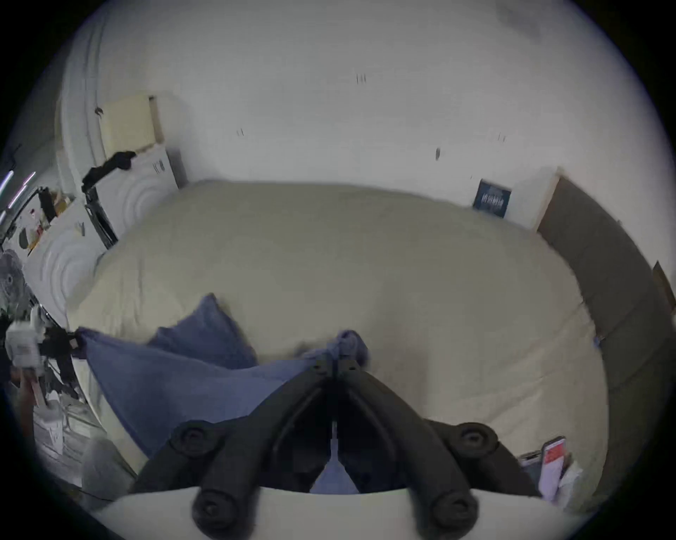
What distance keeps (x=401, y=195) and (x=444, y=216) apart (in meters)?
0.20

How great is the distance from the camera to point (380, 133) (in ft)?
2.25

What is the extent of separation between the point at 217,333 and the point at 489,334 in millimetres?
515

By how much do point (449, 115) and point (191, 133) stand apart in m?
1.42

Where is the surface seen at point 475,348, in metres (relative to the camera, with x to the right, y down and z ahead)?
(0.252, 0.144, 0.293)

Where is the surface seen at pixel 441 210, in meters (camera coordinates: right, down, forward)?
(0.389, -0.227, 0.666)

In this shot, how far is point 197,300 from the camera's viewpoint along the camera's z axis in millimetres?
372

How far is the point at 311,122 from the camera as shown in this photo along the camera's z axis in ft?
2.35

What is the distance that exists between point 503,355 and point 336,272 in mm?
390

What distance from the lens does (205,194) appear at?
2.696 ft

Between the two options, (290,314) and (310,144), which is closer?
(290,314)

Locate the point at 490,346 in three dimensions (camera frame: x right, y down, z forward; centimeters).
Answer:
(29.0, 14.6, 29.0)

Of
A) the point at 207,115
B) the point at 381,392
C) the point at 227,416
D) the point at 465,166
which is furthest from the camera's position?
the point at 207,115

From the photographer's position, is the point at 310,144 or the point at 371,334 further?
the point at 310,144

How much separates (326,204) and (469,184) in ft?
2.09

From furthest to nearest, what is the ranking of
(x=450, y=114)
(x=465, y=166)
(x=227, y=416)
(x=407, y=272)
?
(x=465, y=166)
(x=450, y=114)
(x=407, y=272)
(x=227, y=416)

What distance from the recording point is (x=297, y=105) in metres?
0.67

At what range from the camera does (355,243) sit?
0.51m

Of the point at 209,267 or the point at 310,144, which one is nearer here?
the point at 209,267

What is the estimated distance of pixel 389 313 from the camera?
0.36 meters

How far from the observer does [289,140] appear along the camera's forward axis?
0.80 m

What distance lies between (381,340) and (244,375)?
22.5 centimetres

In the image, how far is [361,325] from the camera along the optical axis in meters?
0.34
